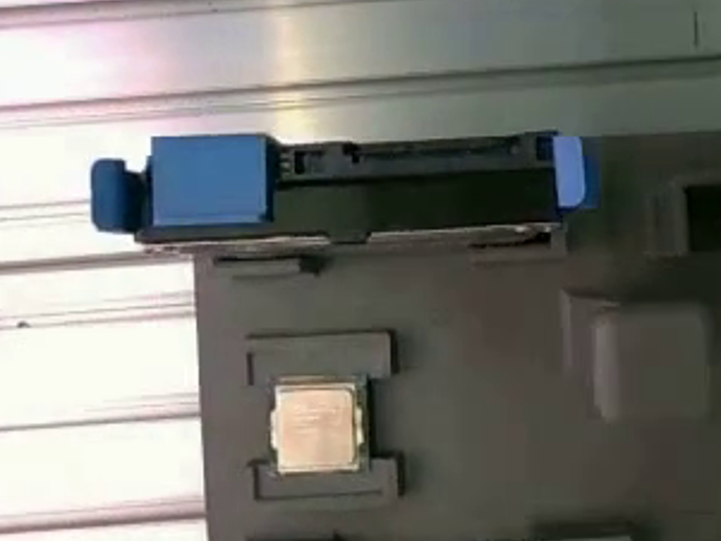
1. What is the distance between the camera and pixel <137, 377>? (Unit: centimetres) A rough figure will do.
39
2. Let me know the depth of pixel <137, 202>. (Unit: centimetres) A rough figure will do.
23
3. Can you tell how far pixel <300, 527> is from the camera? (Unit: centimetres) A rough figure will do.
37
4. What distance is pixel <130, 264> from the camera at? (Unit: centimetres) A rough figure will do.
39
